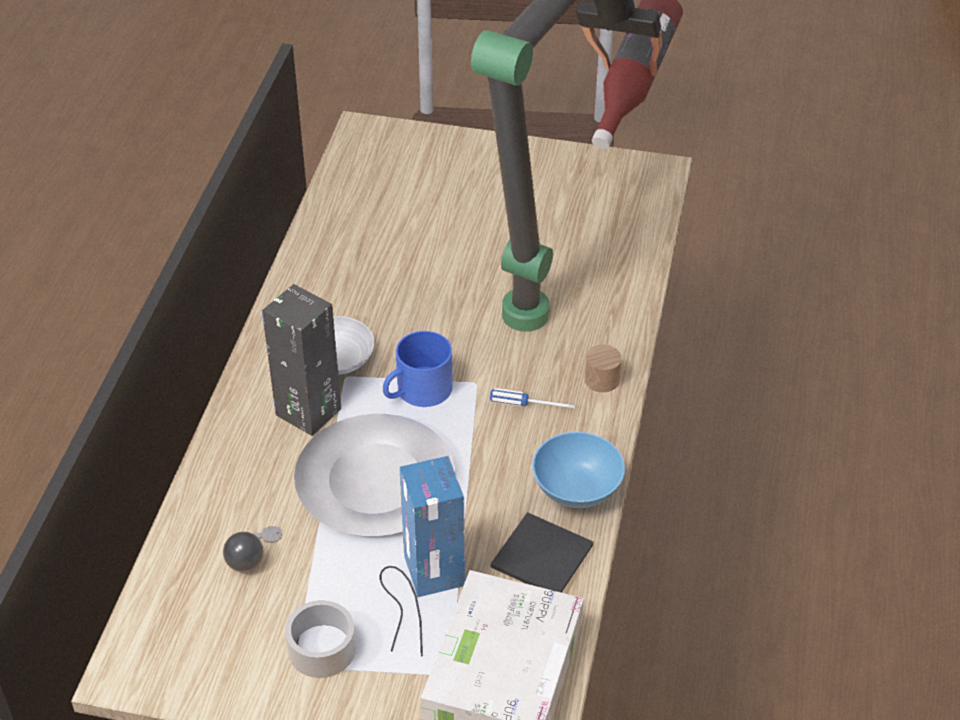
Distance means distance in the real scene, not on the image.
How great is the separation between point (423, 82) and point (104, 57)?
1.38 metres

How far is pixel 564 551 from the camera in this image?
2247 mm

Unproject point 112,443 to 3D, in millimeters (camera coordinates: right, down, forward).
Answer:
(-538, 122, 2336)

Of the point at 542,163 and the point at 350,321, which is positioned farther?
the point at 542,163

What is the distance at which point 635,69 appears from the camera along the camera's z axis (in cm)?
263.4

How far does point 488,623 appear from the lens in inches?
82.82

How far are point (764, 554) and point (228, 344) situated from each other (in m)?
1.17

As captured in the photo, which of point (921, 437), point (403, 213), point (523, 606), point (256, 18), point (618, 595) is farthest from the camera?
point (256, 18)

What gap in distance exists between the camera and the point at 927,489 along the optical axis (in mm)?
3338

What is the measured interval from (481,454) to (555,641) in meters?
0.39

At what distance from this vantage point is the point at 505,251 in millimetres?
2487

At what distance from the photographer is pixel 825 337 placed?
365.5 cm

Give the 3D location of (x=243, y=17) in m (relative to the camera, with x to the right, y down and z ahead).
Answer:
(-0.676, -0.979, 4.565)

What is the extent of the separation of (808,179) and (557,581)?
2.13 m

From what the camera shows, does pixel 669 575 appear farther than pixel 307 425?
Yes

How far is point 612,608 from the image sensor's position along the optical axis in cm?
312.3

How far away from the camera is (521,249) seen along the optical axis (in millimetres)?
2448
